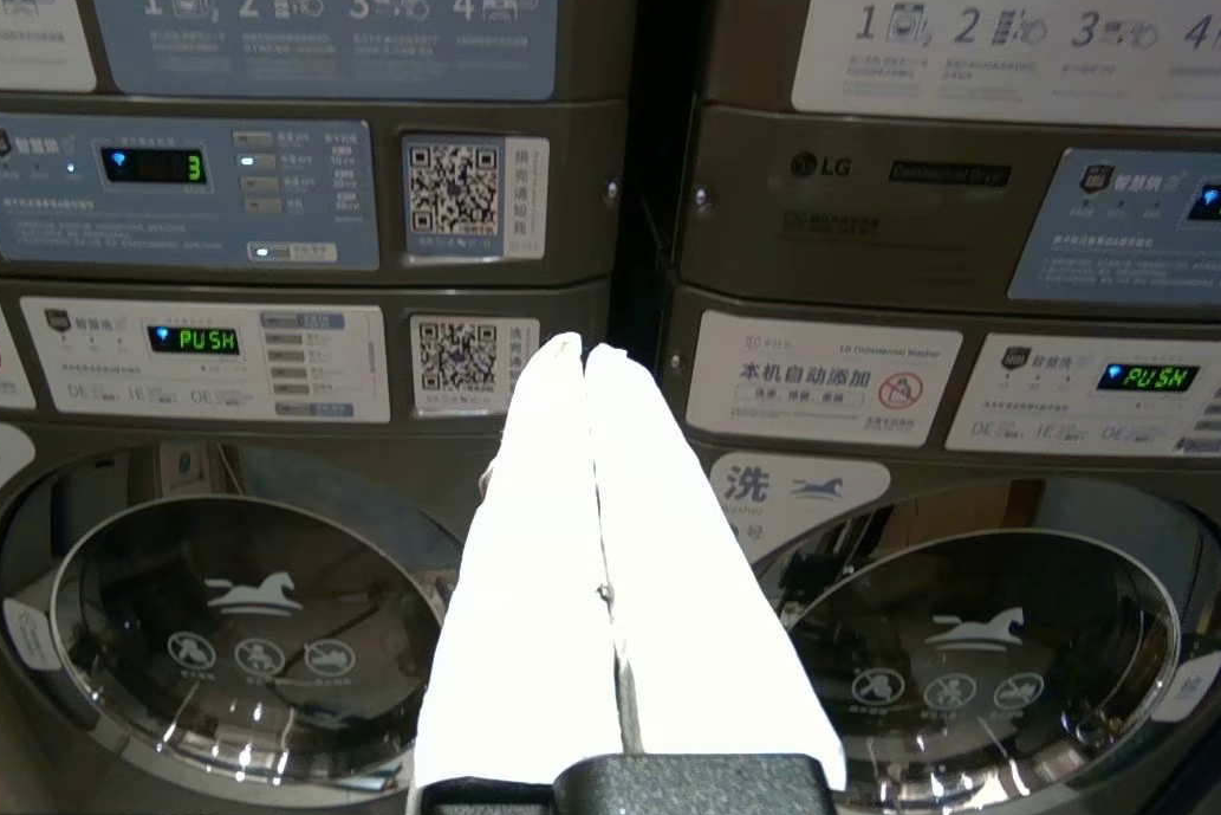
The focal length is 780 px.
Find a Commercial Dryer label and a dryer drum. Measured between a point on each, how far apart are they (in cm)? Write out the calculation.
Commercial Dryer label: pixel (792, 380), depth ≈ 61.0 cm
Dryer drum: pixel (998, 608), depth ≈ 75.5 cm
Offset across the image ≈ 33.9 cm
Depth offset = 75.5 - 61.0 = 14.5 cm
Straight-line distance = √(offset across the image² + depth offset²) = √(33.9² + 14.5²) = 36.9 cm
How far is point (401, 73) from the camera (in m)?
0.497
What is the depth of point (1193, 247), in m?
0.526
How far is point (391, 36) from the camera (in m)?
0.484
